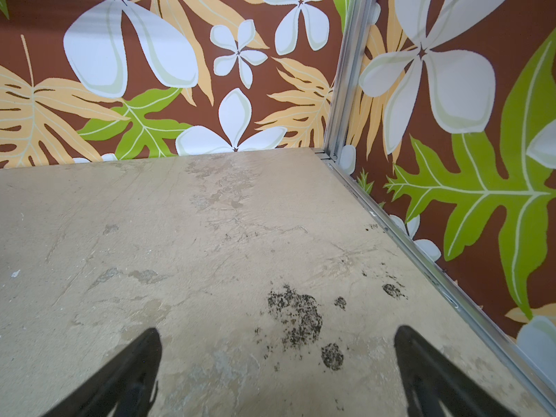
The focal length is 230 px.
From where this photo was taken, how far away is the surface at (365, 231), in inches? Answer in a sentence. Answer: From the viewpoint of this photo, the surface at (365, 231) is 12.2 in away.
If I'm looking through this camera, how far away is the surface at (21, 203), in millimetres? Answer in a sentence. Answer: The surface at (21, 203) appears at a camera distance of 307 mm.
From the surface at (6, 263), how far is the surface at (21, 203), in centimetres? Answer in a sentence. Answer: The segment joining the surface at (6, 263) and the surface at (21, 203) has a length of 11.1 cm.
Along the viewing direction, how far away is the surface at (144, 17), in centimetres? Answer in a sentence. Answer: In camera coordinates, the surface at (144, 17) has a depth of 34.6 cm.
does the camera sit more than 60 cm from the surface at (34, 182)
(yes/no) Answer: no
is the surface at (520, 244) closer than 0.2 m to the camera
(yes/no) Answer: no
